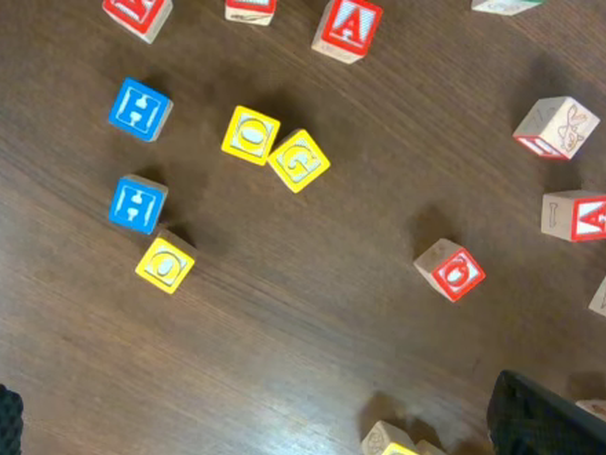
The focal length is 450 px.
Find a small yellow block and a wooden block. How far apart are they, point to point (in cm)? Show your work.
Small yellow block: at (251, 133), depth ≈ 28.7 cm
Wooden block: at (554, 130), depth ≈ 29.4 cm
Gap across the image ≈ 20.2 cm
Depth gap = 29.4 - 28.7 = 0.7 cm
Total distance = √(gap across the image² + depth gap²) = √(20.2² + 0.7²) = 20.2 cm
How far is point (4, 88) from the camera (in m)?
0.303
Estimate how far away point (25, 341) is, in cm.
34.8
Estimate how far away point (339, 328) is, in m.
0.357
